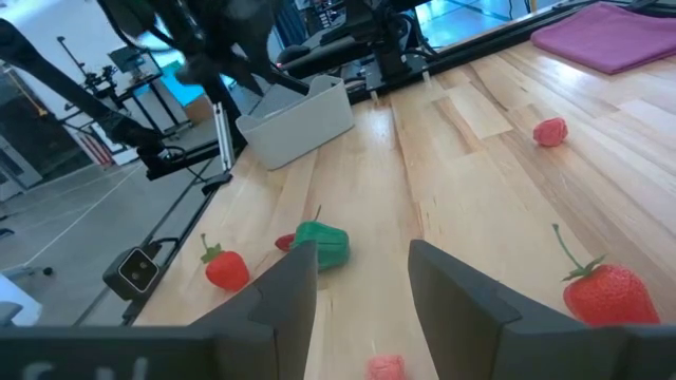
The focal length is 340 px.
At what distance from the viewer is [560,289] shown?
0.228 meters

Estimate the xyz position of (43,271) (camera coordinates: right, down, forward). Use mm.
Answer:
(-2585, 702, 2997)

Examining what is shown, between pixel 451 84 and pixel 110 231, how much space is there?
3509mm

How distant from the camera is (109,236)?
308.8cm

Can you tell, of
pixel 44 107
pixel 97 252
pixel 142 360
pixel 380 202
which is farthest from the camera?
pixel 44 107

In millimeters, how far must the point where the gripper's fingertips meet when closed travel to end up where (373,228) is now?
251

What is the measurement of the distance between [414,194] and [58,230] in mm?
4740

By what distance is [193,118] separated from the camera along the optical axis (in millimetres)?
4851

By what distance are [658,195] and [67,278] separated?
11.444 ft

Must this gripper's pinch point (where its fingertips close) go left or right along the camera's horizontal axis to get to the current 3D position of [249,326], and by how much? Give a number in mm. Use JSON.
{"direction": "left", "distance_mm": 25}

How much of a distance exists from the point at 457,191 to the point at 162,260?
39.2cm

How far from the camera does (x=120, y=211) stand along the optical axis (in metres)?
3.533

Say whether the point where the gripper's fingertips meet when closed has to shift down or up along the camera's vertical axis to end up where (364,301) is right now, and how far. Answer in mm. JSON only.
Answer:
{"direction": "down", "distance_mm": 72}

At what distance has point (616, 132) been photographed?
331 millimetres

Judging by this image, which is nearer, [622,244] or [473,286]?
[473,286]

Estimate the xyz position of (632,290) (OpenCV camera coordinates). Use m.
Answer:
(0.154, 0.051, 0.176)

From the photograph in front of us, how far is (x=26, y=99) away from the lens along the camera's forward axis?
4383 mm

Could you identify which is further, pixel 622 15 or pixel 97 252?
pixel 97 252

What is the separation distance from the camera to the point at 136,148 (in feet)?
2.632

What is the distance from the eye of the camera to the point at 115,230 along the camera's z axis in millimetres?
3153

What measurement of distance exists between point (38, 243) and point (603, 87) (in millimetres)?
4898

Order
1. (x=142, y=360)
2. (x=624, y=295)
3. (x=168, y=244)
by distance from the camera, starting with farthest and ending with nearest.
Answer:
1. (x=168, y=244)
2. (x=624, y=295)
3. (x=142, y=360)

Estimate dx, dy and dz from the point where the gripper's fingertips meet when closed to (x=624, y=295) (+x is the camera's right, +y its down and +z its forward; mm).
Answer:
(139, 35, 66)

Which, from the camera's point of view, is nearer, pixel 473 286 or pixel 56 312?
pixel 473 286

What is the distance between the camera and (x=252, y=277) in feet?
1.216

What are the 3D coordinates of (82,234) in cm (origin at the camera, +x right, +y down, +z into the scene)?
(-253.0, 42.4, 338.7)

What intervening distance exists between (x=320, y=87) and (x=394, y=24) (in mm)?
180
